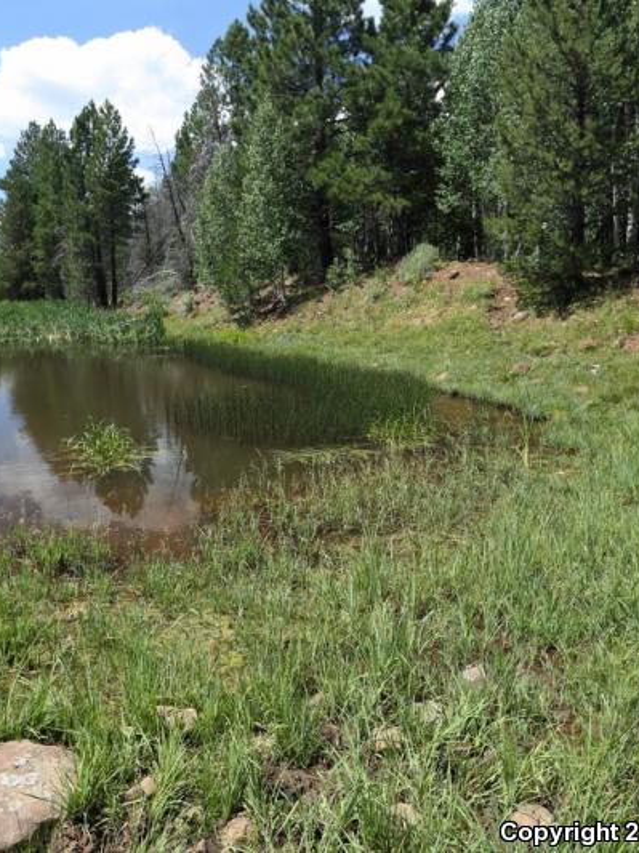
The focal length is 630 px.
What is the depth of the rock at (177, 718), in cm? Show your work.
Opposite edges: (156, 711), (198, 715)
True span ~ 25.3 cm
Apparent span = sqrt((198 - 156)**2 + (715 - 711)**2) = 42 px
Depth = focal length * true span / apparent span = 630 * 25.3 / 42 = 379.5 cm
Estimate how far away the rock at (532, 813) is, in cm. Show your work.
Opposite edges: (509, 815), (553, 815)
True span ~ 21.0 cm
Apparent span = 553 - 509 = 44 px
Depth = focal length * true span / apparent span = 630 * 21.0 / 44 = 300.7 cm
